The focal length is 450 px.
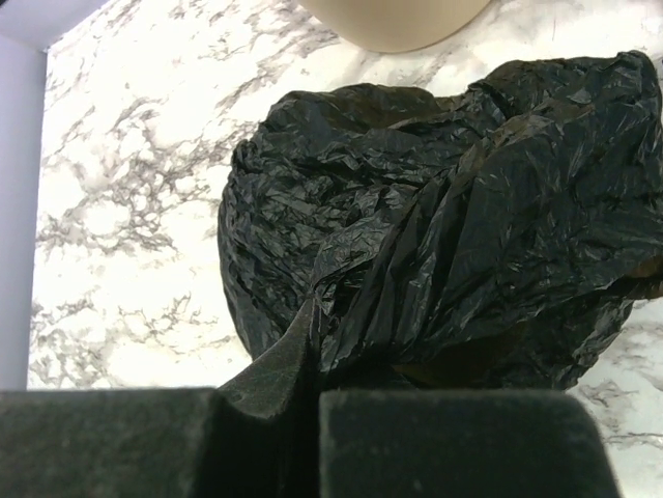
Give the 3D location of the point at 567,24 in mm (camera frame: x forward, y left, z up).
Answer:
(350, -189, 179)

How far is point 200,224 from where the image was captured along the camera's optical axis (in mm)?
558

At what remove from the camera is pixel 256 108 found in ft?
1.731

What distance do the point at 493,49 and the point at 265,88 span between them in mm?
259

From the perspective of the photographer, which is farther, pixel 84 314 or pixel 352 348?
pixel 84 314

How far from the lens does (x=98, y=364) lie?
64.2cm

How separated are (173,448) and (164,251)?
0.596 metres

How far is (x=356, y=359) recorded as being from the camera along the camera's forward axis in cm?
9.4

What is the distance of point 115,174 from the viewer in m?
0.671

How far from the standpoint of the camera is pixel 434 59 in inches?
16.17

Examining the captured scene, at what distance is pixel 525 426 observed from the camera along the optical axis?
0.031 m

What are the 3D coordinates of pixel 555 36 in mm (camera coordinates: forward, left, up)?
(354, -181, 171)

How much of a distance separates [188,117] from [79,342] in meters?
0.371

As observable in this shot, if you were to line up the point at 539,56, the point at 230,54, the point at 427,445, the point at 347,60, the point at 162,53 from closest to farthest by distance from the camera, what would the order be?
1. the point at 427,445
2. the point at 539,56
3. the point at 347,60
4. the point at 230,54
5. the point at 162,53

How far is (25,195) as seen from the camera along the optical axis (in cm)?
82.9

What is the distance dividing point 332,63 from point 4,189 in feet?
2.196

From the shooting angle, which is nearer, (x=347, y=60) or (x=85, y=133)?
(x=347, y=60)
